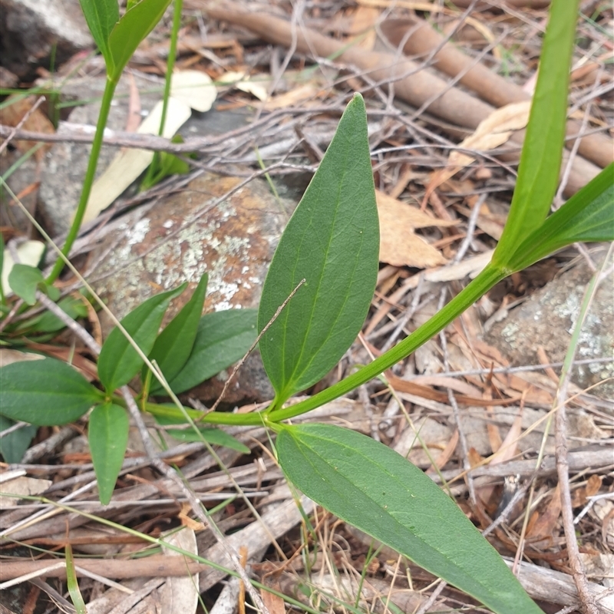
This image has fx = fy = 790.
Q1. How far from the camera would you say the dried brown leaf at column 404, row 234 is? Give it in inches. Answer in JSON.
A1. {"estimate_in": 11.1}

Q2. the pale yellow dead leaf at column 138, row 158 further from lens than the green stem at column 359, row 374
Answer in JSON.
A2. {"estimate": true}

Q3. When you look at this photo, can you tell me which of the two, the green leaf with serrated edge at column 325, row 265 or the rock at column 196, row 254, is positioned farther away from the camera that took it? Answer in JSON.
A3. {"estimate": "rock"}

